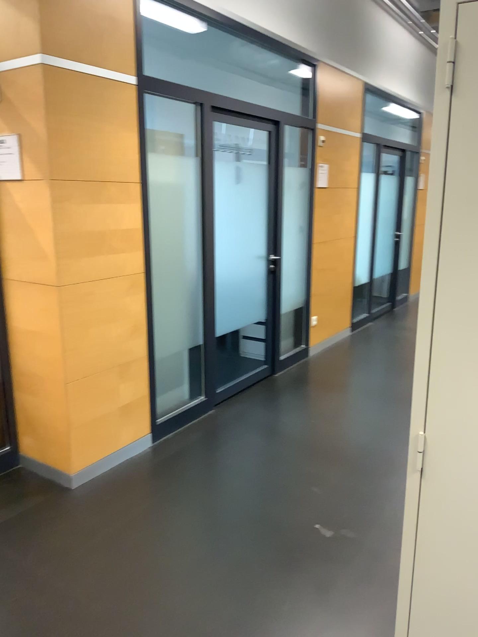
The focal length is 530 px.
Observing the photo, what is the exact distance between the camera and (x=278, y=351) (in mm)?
4531

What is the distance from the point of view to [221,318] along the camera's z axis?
4.23 meters

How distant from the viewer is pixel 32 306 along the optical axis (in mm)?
2785

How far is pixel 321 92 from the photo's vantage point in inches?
187

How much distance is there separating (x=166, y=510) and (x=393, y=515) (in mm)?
1094

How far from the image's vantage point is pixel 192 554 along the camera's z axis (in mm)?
2246

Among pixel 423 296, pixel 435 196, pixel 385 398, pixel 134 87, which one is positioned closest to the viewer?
pixel 435 196

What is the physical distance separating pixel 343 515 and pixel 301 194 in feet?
9.16

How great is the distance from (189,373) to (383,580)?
1930mm

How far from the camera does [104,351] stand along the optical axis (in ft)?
9.48

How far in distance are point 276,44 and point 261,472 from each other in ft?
10.3

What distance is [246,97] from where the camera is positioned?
12.4ft

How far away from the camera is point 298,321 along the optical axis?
186 inches

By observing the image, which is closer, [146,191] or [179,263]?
[146,191]

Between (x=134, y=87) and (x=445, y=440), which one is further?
(x=134, y=87)

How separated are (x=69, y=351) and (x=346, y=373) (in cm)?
255

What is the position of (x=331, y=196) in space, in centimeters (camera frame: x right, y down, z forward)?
(85, -105, 486)

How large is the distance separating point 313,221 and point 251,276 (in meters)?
0.92

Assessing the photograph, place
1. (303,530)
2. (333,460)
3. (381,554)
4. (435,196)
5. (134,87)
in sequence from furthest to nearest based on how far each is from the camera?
(333,460) > (134,87) > (303,530) > (381,554) > (435,196)

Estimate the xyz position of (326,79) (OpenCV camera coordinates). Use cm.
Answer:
(81, -213, 486)

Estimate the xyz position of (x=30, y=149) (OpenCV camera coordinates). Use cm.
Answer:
(-101, -79, 258)

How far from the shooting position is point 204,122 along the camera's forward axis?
3395 millimetres

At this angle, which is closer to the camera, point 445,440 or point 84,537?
point 445,440
